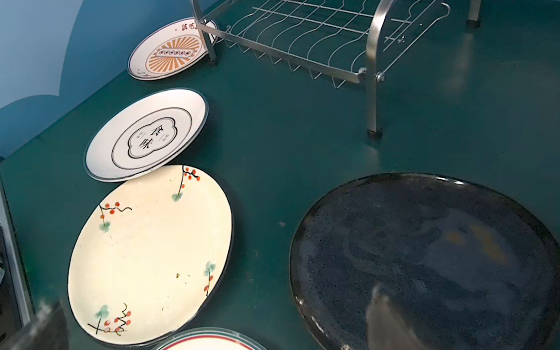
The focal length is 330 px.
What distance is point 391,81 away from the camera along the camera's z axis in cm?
46.8

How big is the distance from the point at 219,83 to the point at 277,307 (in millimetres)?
350

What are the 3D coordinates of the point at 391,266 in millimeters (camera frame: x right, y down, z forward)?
(89, 69, 320)

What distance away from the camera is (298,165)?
0.414 meters

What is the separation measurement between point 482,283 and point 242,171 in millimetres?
243

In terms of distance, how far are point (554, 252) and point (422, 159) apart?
122mm

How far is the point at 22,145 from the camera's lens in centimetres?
60.0

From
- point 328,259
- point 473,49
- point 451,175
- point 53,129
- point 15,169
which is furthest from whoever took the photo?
point 53,129

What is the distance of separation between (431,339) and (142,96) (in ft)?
1.927

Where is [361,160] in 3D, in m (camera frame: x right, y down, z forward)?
(0.086, -0.018, 0.402)

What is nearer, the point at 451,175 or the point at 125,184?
the point at 451,175

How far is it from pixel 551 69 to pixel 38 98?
80.2cm

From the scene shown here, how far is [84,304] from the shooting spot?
33.6 centimetres

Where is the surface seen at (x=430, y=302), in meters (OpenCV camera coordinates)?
(0.109, 0.088, 0.301)

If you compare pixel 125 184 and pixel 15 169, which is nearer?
pixel 125 184

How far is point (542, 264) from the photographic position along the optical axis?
30.1 cm

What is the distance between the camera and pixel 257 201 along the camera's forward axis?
39.4 centimetres

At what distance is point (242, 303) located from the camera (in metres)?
0.330

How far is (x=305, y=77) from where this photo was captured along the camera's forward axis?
0.509 metres

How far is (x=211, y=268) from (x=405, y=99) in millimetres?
300

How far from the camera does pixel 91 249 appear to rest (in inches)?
14.77

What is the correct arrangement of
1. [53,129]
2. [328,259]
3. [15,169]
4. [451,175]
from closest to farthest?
[328,259]
[451,175]
[15,169]
[53,129]

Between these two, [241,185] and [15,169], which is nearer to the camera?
[241,185]
